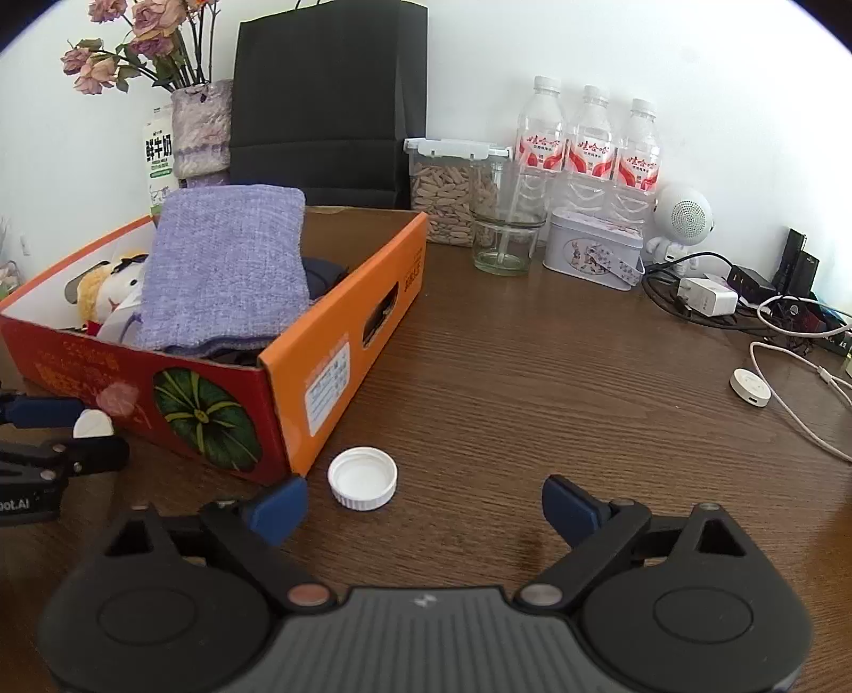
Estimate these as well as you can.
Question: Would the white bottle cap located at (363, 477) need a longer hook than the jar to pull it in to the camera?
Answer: No.

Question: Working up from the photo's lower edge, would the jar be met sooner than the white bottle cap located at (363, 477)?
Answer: No.

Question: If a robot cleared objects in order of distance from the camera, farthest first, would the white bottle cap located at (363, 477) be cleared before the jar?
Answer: No.

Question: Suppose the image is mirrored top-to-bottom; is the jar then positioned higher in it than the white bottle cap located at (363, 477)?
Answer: No.

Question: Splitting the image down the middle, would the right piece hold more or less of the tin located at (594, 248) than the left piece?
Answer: More.

